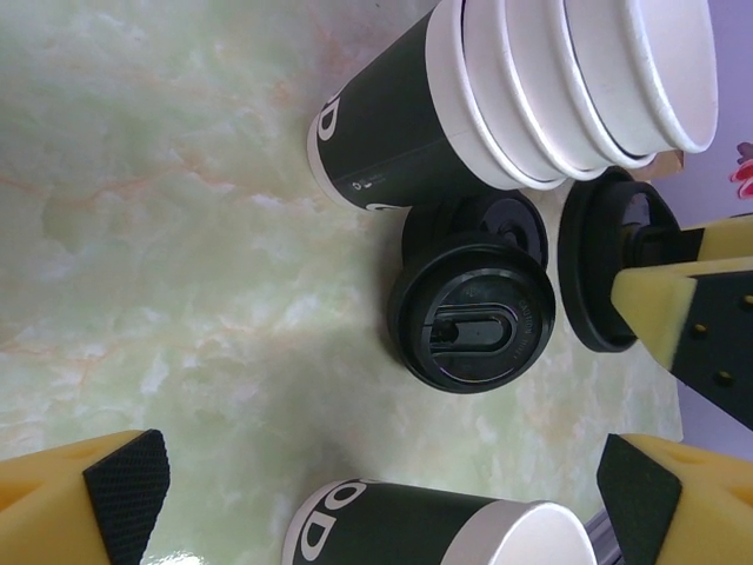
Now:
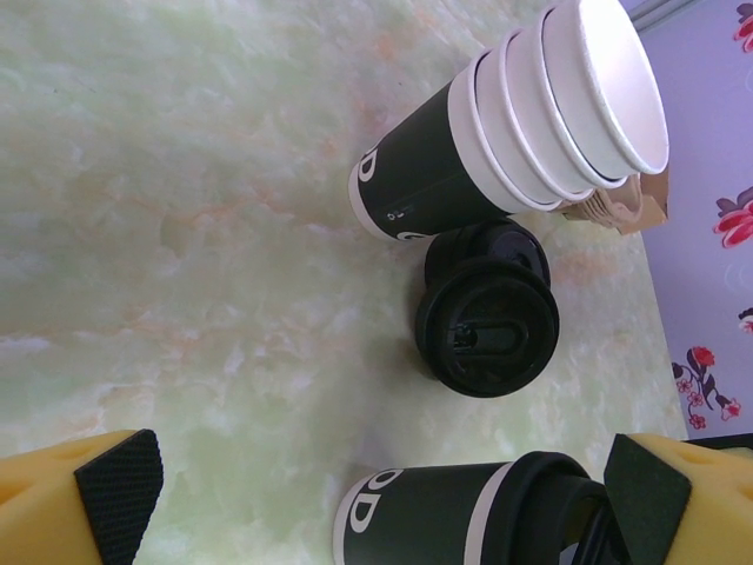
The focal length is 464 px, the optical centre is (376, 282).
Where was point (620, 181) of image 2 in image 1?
[647, 159]
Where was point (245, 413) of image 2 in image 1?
[170, 439]
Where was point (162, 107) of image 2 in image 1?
[36, 42]
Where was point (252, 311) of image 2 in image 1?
[178, 312]
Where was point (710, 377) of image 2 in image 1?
hidden
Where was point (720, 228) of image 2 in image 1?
[738, 177]
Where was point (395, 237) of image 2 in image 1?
[364, 208]
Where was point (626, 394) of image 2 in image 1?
[620, 361]
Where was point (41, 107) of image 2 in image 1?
out of view
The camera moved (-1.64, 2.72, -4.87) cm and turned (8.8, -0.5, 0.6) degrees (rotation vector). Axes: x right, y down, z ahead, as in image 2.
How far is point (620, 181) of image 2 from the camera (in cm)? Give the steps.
In image 1: (647, 159)
Lens distortion: small
Without the rotation = (647, 159) rotated by (-8.8, 0.5, -0.6) degrees = (644, 230)
Parallax in y = 230 - 181 = 49 px
Pixels from centre = 230 - 282 = -52 px
Depth = (focal length * move down - pixels from centre * move ahead) / parallax = (464 * 2.72 - (-52) * (-4.87)) / 49 = (1262.08 - 253.24) / 49 = 1008.84 / 49 = 20.6 cm
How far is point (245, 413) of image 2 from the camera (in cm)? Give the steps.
In image 1: (170, 439)
Lens distortion: small
Without the rotation = (170, 439) rotated by (-8.8, 0.5, -0.6) degrees = (163, 525)
Parallax in y = 525 - 413 = 112 px
Pixels from centre = 525 - 282 = 243 px
Depth = (focal length * move down - pixels from centre * move ahead) / parallax = (464 * 2.72 - 243 * (-4.87)) / 112 = (1262.08 - (-1183.41)) / 112 = 2445.49 / 112 = 21.8 cm
